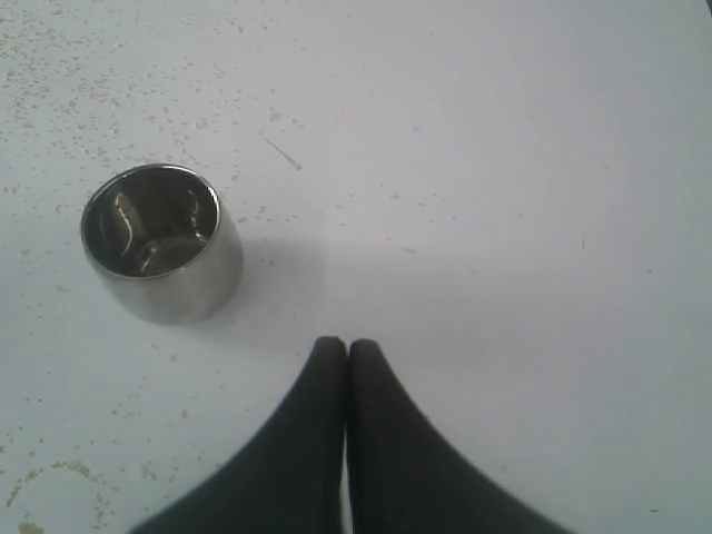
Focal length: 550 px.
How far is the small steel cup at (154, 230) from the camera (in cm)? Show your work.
Real span ≈ 9.7 cm
Edges: (122, 174), (205, 317)
Span in pixels = √((205 - 122)² + (317 - 174)²) = 165 px
Distance = focal length · real span / span in pixels = 550 · 9.7 / 165 = 32.3 cm
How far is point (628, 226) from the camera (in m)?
0.388
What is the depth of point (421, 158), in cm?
42.0
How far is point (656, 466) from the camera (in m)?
0.309
